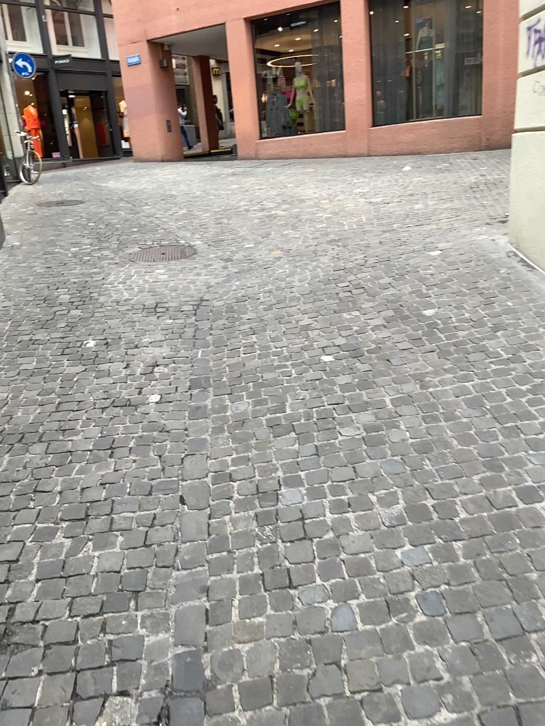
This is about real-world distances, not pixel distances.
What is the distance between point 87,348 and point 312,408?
1791mm

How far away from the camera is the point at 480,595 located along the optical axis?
186 centimetres

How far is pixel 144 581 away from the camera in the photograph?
2090 millimetres

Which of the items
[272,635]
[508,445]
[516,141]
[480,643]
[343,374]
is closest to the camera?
[480,643]

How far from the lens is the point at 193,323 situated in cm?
438

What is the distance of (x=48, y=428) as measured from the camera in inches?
122

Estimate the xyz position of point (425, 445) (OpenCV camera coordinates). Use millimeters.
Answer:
(666, 389, 2607)

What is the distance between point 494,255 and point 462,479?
9.29ft

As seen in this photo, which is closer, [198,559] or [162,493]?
[198,559]

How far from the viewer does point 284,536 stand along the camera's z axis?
2217 mm

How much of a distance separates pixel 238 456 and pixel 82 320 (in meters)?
2.37

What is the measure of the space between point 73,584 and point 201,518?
20.2 inches

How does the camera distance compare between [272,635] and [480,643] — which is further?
[272,635]

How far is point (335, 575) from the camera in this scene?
2.01 meters

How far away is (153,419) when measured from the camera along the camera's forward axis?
3135mm

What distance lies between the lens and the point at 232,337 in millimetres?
4055

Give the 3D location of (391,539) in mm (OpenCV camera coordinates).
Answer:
(423, 646, 2125)

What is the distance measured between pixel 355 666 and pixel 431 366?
186 centimetres

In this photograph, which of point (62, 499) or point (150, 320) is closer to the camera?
point (62, 499)

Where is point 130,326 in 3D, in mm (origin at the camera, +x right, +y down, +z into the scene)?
(-1028, -211, 4422)

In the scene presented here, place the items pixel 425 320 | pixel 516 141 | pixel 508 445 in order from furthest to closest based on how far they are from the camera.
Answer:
pixel 516 141 → pixel 425 320 → pixel 508 445

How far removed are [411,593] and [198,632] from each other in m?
0.67

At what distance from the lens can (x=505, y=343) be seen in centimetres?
334
